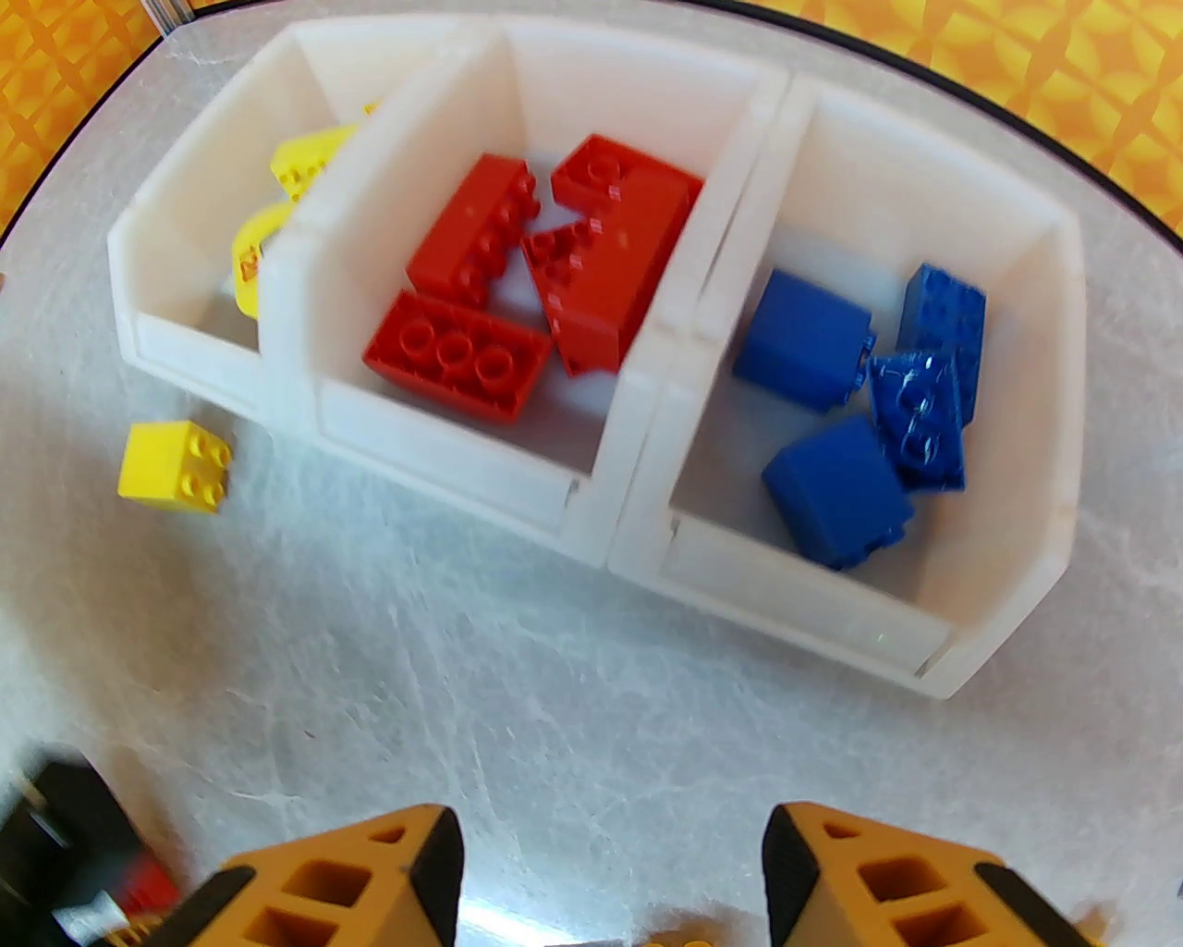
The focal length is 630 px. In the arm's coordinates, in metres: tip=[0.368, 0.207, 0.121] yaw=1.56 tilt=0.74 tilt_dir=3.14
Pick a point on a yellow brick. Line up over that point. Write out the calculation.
Yellow brick: at (175, 451)
Spot straight below the gripper: (605, 741)
Offset right in the picture ≈ -0.169 m
Offset up in the picture ≈ 0.097 m
Picture right, in the arm's axes = (cos(yaw), sin(yaw)) = (cos(1.56), sin(1.56)) = (0.011, 1.000)
Picture up, in the arm's axes = (-sin(yaw), cos(yaw)) = (-1.000, 0.011)
Move = offset right × picture right + offset up × picture up = -0.169 × (0.011, 1.000) + 0.097 × (-1.000, 0.011) = (-0.099, -0.168) m
Target = tip + move = (0.368, 0.207) + (-0.099, -0.168) = (0.269, 0.039) m
Length of the move = √((-0.099)² + (-0.168)²) = 0.195 m
Already lined up (within 0.02 m)? 0.195 ≥ 0.02, so no
